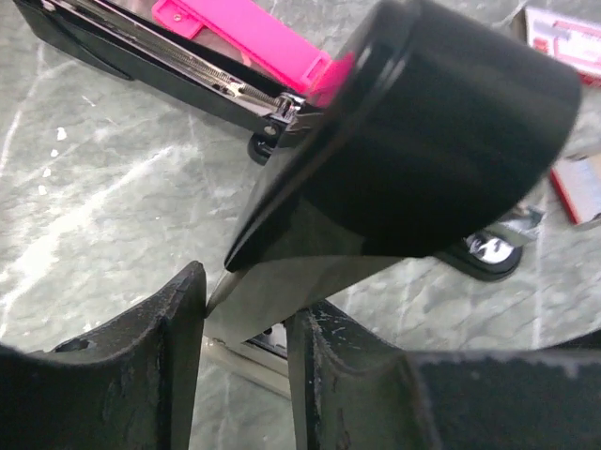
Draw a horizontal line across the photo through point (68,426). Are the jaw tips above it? Yes
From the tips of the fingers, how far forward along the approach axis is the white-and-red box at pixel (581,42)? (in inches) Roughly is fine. About 7 in
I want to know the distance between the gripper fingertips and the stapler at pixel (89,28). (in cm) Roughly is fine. About 14 cm
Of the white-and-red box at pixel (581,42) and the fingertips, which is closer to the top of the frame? The white-and-red box at pixel (581,42)
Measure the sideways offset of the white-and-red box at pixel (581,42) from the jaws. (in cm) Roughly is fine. Right 21 cm
